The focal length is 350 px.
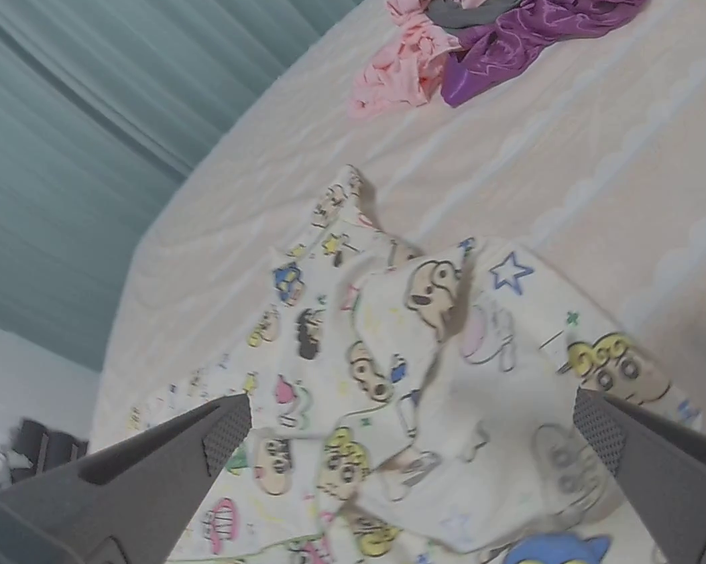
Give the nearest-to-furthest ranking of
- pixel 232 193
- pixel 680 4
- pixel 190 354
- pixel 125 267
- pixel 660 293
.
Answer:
1. pixel 660 293
2. pixel 680 4
3. pixel 190 354
4. pixel 232 193
5. pixel 125 267

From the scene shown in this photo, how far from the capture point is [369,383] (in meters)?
0.231

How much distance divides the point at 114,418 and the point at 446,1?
0.912 m

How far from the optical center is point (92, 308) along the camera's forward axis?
1820 mm

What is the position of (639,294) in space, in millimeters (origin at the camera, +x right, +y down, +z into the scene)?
(146, 11, 143)

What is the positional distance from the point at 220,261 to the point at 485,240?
0.451 metres

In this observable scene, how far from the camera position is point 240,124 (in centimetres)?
101.8

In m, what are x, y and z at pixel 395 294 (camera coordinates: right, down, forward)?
(0.027, 0.008, 0.216)

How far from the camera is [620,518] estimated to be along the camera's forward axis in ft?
0.323

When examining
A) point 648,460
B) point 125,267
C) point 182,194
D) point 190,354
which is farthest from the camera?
point 125,267

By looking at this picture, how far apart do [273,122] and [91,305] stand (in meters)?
1.780

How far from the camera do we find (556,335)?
0.505 feet

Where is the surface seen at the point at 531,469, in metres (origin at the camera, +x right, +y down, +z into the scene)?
(0.077, 0.087, 0.136)

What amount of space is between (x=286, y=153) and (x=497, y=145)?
1.347 feet

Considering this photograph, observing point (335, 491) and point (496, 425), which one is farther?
point (335, 491)

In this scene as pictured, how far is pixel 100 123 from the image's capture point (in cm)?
121.9

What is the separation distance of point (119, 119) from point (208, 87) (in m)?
0.404

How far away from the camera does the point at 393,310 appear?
0.217 meters

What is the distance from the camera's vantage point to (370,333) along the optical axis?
232 millimetres

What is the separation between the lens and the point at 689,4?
152 mm

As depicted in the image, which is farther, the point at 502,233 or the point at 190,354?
the point at 190,354

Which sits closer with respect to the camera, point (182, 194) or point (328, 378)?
point (328, 378)

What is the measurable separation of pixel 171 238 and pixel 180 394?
0.572 meters
